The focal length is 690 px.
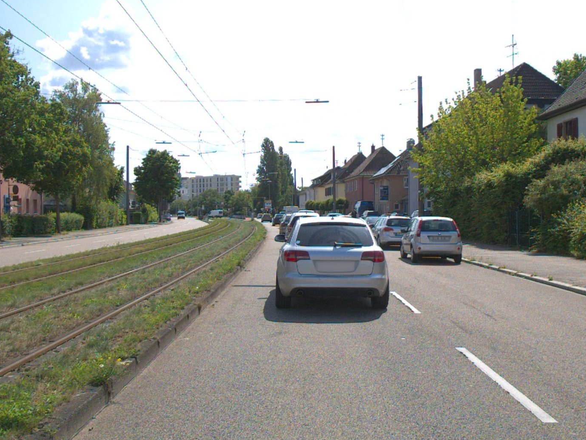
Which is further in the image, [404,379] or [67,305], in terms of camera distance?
[67,305]

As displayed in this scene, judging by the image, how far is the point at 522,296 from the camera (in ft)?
43.0

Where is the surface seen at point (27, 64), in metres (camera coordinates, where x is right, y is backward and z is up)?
(-17.21, -45.34, 9.58)

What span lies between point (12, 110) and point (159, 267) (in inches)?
1102

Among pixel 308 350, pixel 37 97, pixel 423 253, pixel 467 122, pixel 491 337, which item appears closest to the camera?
pixel 308 350

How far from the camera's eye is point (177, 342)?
8307 millimetres

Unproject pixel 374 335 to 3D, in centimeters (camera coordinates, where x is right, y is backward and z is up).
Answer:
(106, -889, -142)

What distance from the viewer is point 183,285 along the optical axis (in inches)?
522

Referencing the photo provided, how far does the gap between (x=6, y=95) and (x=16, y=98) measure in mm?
3132

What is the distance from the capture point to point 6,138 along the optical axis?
4182 cm

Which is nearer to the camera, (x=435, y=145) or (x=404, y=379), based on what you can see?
(x=404, y=379)

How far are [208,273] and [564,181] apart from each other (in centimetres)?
1627

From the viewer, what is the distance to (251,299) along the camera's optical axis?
1272 cm

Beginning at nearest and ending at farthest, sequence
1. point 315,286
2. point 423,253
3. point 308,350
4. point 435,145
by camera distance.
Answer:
point 308,350 < point 315,286 < point 423,253 < point 435,145

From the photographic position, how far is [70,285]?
520 inches

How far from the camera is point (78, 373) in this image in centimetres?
586

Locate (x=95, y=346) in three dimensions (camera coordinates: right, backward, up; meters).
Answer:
(-1.97, -6.97, -1.21)

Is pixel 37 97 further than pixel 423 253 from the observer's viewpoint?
Yes

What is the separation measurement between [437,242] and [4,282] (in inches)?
516

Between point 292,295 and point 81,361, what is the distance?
446 cm

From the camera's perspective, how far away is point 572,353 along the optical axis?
25.4ft

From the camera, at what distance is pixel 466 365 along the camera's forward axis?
23.5ft

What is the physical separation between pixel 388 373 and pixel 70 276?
10.5m
